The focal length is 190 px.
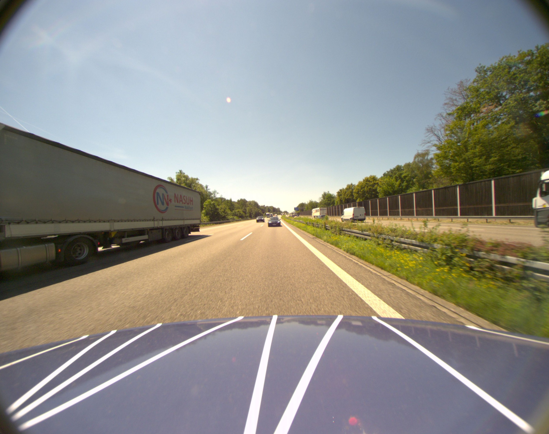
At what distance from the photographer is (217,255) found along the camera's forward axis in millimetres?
8596

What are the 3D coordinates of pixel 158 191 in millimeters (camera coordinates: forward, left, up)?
(11732, 7100, 1656)

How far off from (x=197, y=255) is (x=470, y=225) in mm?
25576

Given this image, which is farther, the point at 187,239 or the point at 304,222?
the point at 304,222

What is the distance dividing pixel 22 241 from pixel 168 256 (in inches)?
161

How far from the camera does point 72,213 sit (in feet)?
21.9

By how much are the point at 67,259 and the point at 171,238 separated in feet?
21.4

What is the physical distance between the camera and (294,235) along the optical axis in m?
16.1

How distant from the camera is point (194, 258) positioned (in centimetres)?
792

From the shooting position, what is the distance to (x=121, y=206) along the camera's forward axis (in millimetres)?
8777

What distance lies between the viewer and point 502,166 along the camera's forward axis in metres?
21.9

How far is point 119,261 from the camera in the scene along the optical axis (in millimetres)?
7948

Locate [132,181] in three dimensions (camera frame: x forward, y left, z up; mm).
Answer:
(9571, 7107, 1880)

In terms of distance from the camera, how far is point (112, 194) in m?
8.35

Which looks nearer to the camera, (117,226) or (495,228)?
(117,226)

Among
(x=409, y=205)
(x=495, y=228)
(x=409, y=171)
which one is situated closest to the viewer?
(x=495, y=228)

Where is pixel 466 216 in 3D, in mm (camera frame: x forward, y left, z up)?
(22390, -22125, 283)

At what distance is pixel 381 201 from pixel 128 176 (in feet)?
154

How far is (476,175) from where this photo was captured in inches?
959

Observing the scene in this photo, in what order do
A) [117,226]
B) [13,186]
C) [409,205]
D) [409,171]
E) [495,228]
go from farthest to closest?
[409,171], [409,205], [495,228], [117,226], [13,186]

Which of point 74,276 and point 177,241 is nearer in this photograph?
point 74,276

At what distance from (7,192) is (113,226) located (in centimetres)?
340

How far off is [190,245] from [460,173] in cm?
3303
